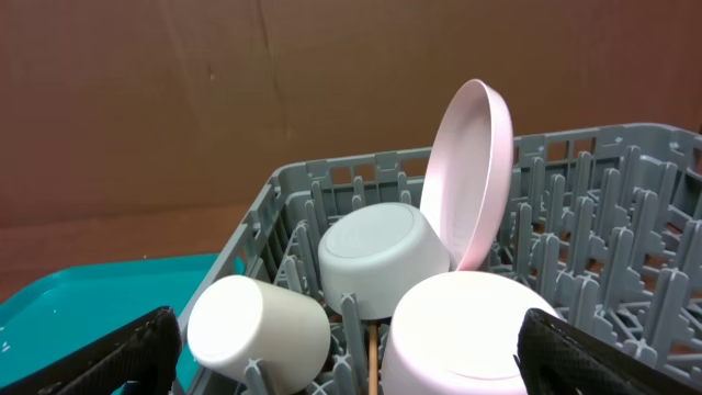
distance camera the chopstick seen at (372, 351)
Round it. 11in
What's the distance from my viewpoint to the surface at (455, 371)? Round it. 7in
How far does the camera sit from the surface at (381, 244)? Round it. 11in
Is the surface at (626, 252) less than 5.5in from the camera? No
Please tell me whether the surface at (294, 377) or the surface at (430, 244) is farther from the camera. The surface at (430, 244)
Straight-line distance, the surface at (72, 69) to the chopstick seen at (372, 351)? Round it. 25in
